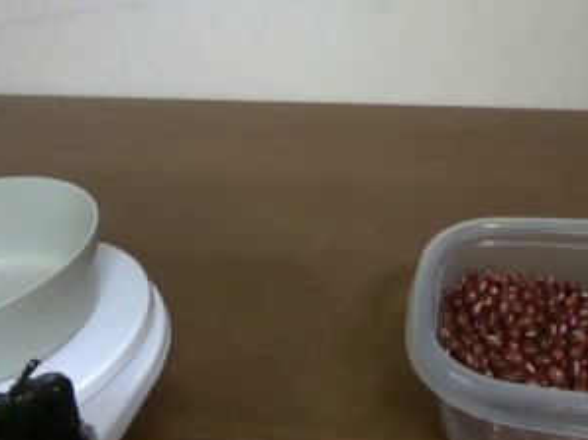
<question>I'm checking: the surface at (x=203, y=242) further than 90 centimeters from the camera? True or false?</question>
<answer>false</answer>
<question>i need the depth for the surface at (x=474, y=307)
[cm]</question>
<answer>28.2 centimeters</answer>
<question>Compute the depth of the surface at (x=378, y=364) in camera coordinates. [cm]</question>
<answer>33.6 centimeters</answer>
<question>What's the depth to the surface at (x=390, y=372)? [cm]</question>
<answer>33.0 centimeters</answer>
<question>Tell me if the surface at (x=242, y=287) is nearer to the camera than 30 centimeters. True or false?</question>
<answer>false</answer>
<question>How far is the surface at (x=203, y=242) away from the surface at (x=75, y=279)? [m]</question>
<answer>0.149 meters</answer>
